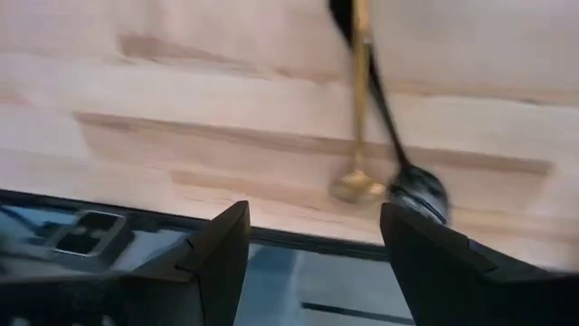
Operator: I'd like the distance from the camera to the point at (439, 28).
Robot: Estimated at 15.0cm.
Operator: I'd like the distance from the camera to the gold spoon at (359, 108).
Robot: Estimated at 18.1cm.
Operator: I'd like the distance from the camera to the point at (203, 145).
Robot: Estimated at 21.9cm.
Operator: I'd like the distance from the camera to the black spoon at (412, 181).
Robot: Estimated at 19.4cm.
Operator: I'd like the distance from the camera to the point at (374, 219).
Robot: Estimated at 23.0cm.
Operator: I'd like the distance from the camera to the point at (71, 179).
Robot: Estimated at 26.7cm.
